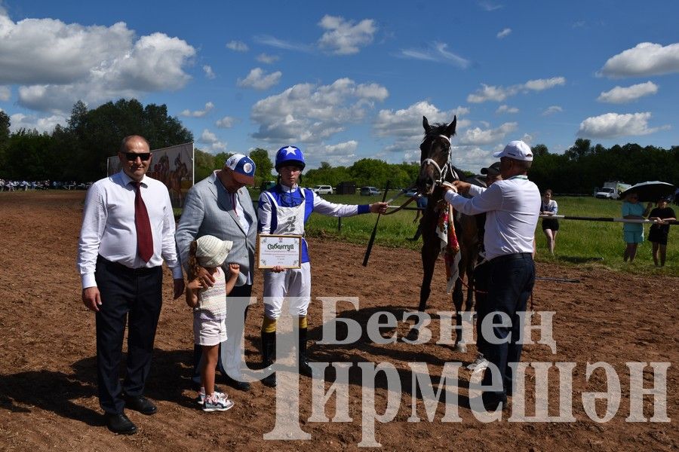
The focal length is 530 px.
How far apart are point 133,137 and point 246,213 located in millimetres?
1168

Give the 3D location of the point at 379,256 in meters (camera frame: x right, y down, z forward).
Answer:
(1.01, 0.78, 13.50)

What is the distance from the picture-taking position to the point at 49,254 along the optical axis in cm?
1205

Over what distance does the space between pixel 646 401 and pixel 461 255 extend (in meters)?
2.51

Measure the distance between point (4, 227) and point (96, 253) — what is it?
15.7 meters

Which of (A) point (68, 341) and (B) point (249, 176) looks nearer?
(B) point (249, 176)

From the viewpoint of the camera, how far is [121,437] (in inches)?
149

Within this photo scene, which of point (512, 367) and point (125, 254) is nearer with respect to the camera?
point (125, 254)

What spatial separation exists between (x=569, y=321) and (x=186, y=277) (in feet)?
18.7

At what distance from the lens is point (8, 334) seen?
239 inches

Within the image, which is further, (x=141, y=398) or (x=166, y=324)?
(x=166, y=324)

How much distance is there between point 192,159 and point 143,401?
17.1 m

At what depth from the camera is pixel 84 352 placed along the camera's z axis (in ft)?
18.4

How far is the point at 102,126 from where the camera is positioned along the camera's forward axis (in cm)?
7319

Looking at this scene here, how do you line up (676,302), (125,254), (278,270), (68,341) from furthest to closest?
(676,302) > (68,341) > (278,270) > (125,254)

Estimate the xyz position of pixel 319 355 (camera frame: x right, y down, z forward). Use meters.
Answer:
(-0.22, 1.44, 5.87)

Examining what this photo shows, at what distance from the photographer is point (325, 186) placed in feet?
234

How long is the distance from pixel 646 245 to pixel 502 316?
1432cm

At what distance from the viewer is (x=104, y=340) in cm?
389

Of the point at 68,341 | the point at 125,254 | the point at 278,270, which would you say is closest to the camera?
the point at 125,254

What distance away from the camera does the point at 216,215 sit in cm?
432

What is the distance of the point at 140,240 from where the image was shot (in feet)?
12.7

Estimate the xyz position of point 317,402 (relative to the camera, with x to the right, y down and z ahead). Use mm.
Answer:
(-188, 1543, 4598)
